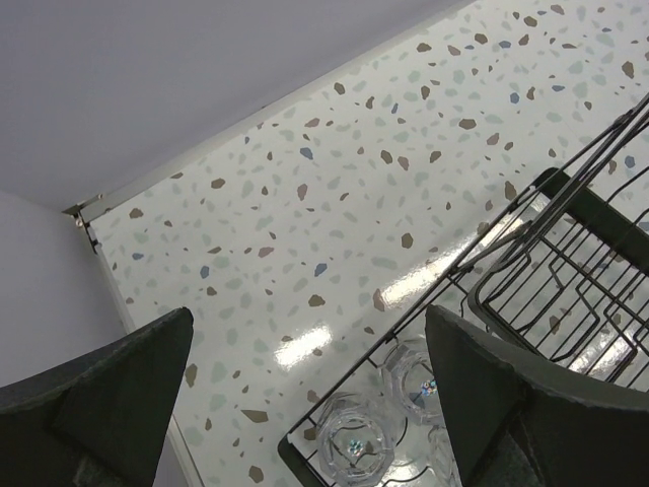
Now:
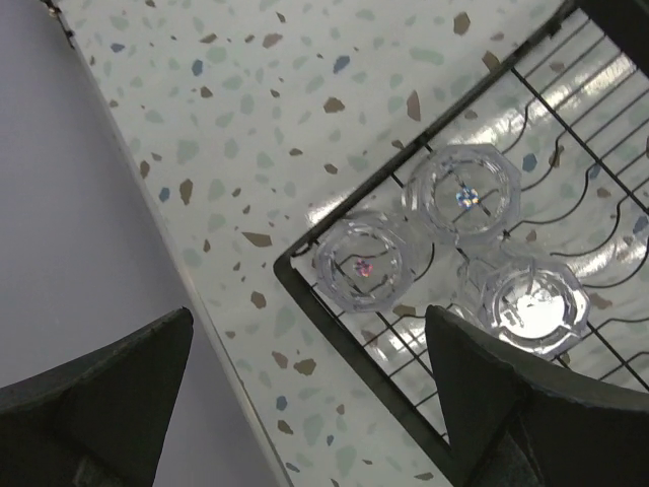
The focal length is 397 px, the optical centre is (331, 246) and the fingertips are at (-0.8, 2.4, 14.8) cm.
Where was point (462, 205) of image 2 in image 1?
[426, 392]
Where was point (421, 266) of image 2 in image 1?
[398, 433]
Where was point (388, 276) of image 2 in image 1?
[375, 451]
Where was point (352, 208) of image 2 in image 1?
[338, 388]
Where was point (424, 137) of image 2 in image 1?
[391, 334]
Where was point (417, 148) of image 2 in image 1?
[386, 340]
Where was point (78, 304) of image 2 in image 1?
out of view
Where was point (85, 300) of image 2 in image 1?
out of view
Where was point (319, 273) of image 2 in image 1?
[316, 449]
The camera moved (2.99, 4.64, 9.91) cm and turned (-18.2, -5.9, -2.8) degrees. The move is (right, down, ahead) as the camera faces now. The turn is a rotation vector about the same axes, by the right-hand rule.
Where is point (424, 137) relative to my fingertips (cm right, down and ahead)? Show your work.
In image 1: (391, 334)
Lens distortion: small
With the camera's turn undone = (391, 334) rotated by (18.2, 5.9, 2.8) degrees = (431, 211)
Parallax in y = 211 - 137 = 74 px
Pixels from centre = 211 - 246 = -35 px
Depth = (focal length * move down - pixels from centre * move ahead) / parallax = (397 * 4.64 - (-35) * 9.91) / 74 = (1842.08 - (-346.85)) / 74 = 2188.93 / 74 = 29.6 cm
Right of the camera = (x - centre x) * depth / focal length = (424 - 331) * 29.6 / 397 = 6.9 cm
Down from the camera = (y - centre y) * depth / focal length = (137 - 246) * 29.6 / 397 = -8.1 cm
Offset = (right, down, depth) - fingertips = (6.9, -8.1, 29.6) - (-0.8, 2.4, 14.8) = (7.7, -10.5, 14.8) cm
Is that point where the fingertips would close? no
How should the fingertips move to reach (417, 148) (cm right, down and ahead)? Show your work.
In image 1: (386, 340)
Lens distortion: small
With the camera's turn undone = (386, 340) rotated by (18.2, 5.9, 2.8) degrees = (425, 216)
Parallax in y = 216 - 148 = 68 px
Pixels from centre = 216 - 246 = -30 px
Depth = (focal length * move down - pixels from centre * move ahead) / parallax = (397 * 4.64 - (-30) * 9.91) / 68 = (1842.08 - (-297.3)) / 68 = 2139.38 / 68 = 31.5 cm
Right of the camera = (x - centre x) * depth / focal length = (417 - 331) * 31.5 / 397 = 6.8 cm
Down from the camera = (y - centre y) * depth / focal length = (148 - 246) * 31.5 / 397 = -7.8 cm
Offset = (right, down, depth) - fingertips = (6.8, -7.8, 31.5) - (-0.8, 2.4, 14.8) = (7.6, -10.2, 16.7) cm
Is that point where the fingertips would close? no
